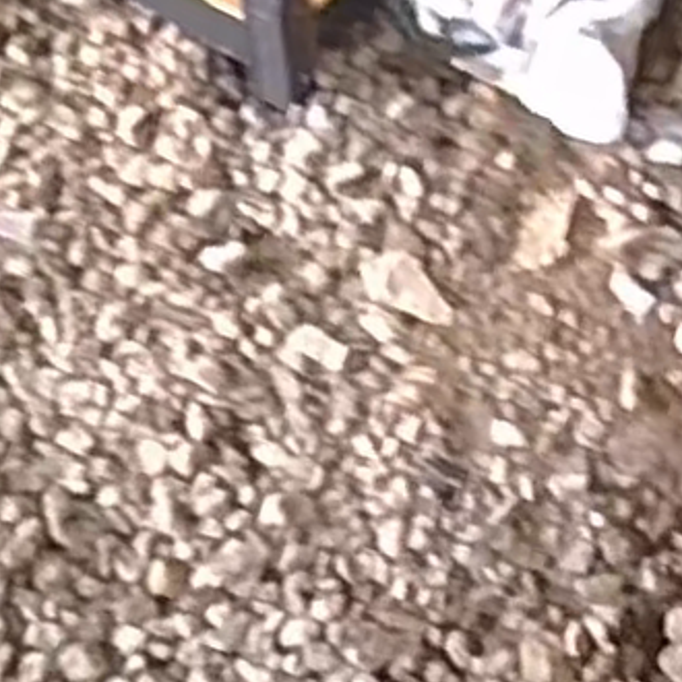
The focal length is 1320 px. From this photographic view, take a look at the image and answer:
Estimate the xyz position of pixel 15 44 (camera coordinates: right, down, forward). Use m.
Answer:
(-0.262, -0.239, 1.149)

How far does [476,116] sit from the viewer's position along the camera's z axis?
3.467 ft

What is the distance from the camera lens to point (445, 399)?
936 mm

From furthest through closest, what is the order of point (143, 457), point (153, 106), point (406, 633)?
point (153, 106)
point (143, 457)
point (406, 633)

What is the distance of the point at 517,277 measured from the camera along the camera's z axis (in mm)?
976

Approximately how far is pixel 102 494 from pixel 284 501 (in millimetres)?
126

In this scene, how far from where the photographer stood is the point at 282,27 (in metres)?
1.009

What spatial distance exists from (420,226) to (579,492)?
246 mm

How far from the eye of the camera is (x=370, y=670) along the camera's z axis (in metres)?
0.836

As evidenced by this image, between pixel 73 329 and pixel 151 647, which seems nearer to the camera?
pixel 151 647

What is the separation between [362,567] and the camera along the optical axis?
876 mm

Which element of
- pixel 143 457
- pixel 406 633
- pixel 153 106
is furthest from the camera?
pixel 153 106

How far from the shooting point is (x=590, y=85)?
0.982m

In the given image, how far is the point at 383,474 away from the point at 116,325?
23.7cm

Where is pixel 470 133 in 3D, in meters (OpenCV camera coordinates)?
(0.102, -0.161, 1.046)

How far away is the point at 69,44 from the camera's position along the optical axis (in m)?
1.151

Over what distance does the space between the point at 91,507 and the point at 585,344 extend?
1.197 feet

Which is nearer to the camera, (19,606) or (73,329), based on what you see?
(19,606)

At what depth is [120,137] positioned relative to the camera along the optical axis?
3.595 ft

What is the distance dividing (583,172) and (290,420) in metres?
0.298

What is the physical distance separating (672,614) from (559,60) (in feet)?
1.382

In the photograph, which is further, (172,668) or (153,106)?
(153,106)

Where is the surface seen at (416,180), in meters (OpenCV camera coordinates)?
(0.059, -0.122, 1.028)
